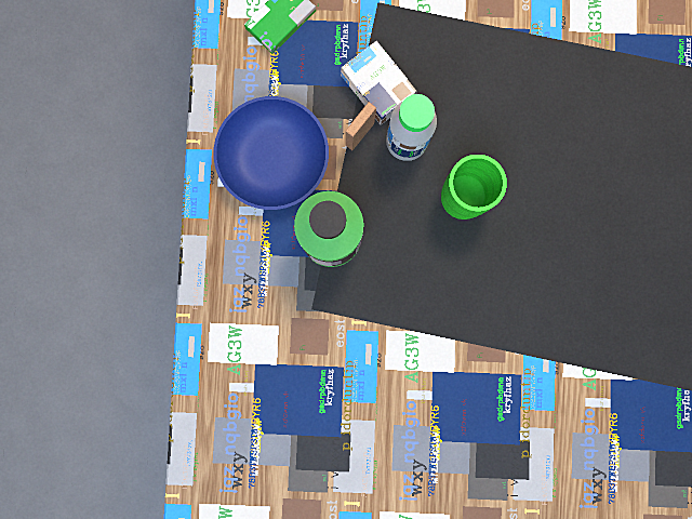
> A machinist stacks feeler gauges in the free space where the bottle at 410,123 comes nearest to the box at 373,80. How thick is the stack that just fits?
~0.7 cm
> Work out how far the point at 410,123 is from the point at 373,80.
~10.4 cm
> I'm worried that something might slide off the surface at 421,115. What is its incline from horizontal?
~0 degrees
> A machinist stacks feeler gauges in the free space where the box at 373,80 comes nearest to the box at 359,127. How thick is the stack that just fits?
~0.4 cm
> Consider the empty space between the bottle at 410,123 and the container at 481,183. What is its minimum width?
~3.4 cm
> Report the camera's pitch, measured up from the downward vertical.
~4 degrees
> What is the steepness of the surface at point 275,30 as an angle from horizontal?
~0 degrees
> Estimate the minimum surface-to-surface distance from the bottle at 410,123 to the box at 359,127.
~1.6 cm
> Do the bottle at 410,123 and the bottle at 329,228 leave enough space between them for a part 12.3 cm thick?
no
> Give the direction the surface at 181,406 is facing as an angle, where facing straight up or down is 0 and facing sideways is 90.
~0 degrees
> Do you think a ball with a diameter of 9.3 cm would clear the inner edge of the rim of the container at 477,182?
no
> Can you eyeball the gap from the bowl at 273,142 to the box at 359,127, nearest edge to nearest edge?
~1.7 cm
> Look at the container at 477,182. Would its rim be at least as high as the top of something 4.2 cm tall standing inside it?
yes
